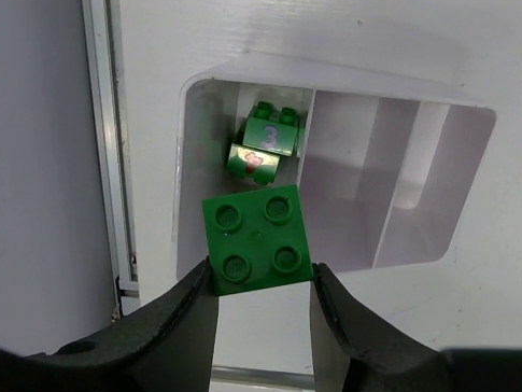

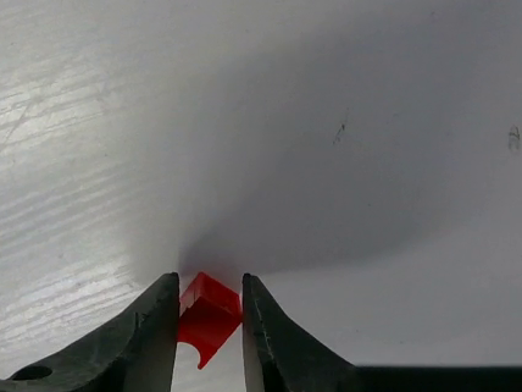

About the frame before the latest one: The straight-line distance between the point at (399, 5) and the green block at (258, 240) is 19.8 centimetres.
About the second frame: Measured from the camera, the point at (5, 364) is 15.4 centimetres away.
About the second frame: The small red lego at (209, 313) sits 14.0 centimetres from the camera.
